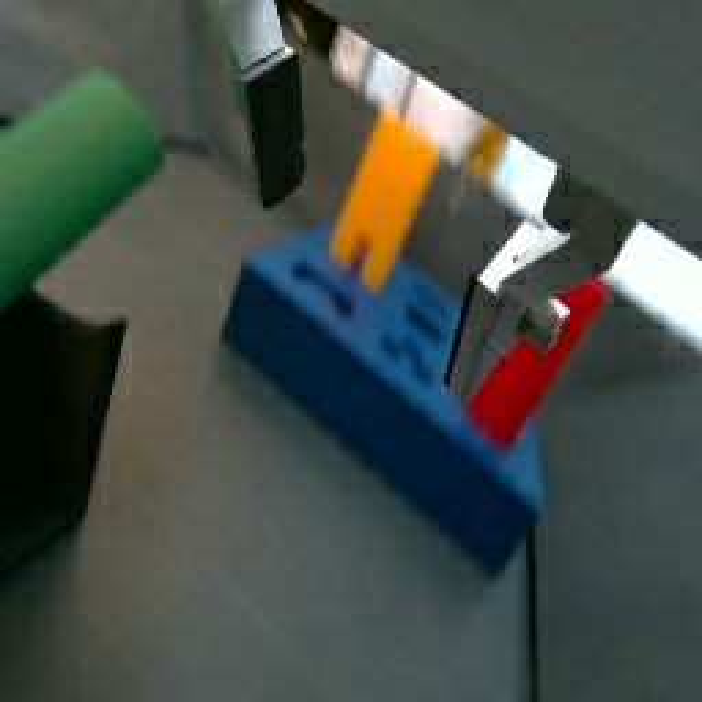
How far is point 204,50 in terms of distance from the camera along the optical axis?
1.932ft

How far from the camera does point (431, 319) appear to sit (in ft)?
1.322

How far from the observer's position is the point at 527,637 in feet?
0.849

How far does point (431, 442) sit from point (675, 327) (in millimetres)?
368

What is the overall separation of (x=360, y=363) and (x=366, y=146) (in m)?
0.327

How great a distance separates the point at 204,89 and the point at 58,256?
0.513m

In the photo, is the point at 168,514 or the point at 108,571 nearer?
the point at 108,571

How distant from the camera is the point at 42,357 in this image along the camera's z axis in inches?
6.11

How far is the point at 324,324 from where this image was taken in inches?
11.15

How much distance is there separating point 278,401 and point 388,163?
0.174 meters

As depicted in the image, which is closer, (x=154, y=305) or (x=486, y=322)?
(x=486, y=322)

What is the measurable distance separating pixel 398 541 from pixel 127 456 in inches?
6.17

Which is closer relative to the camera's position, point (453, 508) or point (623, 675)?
point (623, 675)

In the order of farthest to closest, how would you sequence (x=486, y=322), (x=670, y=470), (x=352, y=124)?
1. (x=352, y=124)
2. (x=670, y=470)
3. (x=486, y=322)

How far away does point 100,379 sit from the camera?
14.9 cm

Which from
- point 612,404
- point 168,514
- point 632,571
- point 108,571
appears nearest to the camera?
point 108,571

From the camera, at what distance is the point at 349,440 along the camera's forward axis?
0.968 ft

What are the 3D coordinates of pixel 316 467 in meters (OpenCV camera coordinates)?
(-0.017, 0.055, 0.269)

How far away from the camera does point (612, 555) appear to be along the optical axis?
0.281 metres

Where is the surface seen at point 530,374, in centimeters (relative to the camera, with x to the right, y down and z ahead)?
(12.1, 1.1, 27.4)

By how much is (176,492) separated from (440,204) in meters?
0.416

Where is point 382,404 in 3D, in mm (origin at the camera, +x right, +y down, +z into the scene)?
(26, 26, 282)

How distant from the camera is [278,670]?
175mm
